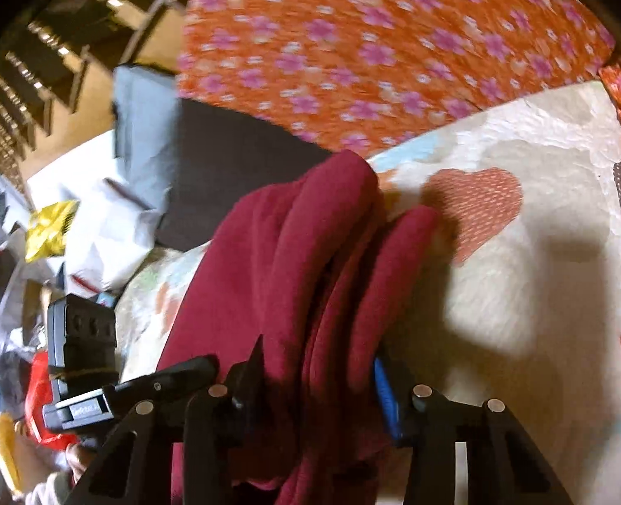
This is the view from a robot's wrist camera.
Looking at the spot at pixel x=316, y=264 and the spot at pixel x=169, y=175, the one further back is the spot at pixel x=169, y=175.
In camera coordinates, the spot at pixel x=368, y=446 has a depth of 8.5 cm.
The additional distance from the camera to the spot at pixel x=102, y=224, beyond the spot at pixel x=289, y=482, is 54.0 cm.
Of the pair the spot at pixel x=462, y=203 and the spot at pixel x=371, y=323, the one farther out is the spot at pixel x=462, y=203.
